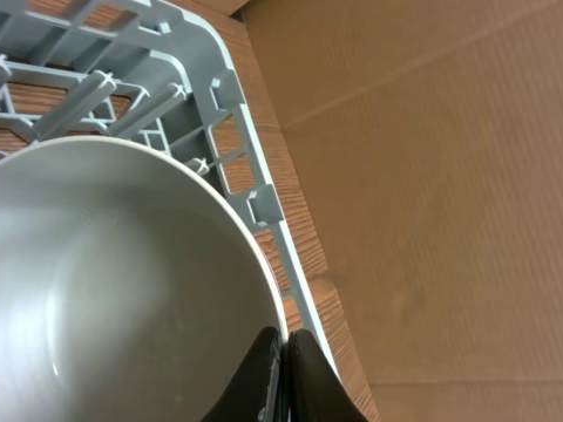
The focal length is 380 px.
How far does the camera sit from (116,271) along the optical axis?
5.54 inches

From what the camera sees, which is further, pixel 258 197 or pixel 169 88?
pixel 258 197

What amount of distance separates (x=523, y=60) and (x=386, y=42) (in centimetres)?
13.9

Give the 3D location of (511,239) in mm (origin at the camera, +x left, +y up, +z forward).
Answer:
(-239, -30, 391)

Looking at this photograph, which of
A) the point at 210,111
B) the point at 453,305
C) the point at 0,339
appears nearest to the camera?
the point at 0,339

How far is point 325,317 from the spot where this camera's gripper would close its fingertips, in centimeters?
38.0

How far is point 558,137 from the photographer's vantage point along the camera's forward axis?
0.357m

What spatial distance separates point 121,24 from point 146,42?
26 mm

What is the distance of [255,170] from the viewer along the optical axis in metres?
0.278

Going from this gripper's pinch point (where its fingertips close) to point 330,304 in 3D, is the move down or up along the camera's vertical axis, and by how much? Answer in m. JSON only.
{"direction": "down", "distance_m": 0.082}

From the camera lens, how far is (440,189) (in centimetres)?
42.0

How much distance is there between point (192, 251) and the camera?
13.3 cm

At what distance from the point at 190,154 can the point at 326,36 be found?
253 mm

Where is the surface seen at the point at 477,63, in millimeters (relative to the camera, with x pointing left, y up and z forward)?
(-199, 149, 382)

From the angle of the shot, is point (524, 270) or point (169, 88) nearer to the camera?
point (169, 88)

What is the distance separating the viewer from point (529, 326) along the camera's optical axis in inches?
15.52

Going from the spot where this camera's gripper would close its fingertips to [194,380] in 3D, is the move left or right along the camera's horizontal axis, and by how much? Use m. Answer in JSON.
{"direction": "left", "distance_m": 0.032}

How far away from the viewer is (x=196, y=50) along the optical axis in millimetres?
290

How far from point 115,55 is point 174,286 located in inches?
8.32

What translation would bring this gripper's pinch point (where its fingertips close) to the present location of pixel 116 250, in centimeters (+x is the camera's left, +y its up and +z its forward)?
(6.1, 2.0, 4.4)

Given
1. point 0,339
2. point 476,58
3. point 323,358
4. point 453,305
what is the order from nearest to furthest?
point 323,358
point 0,339
point 476,58
point 453,305

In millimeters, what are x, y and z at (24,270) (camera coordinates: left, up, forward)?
(88, -20, 129)

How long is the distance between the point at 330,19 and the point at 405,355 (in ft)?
1.376

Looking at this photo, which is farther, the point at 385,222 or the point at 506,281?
the point at 385,222

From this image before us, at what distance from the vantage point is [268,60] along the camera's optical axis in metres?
0.509

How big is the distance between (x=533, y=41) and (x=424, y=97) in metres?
0.108

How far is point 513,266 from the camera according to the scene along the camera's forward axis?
0.394 meters
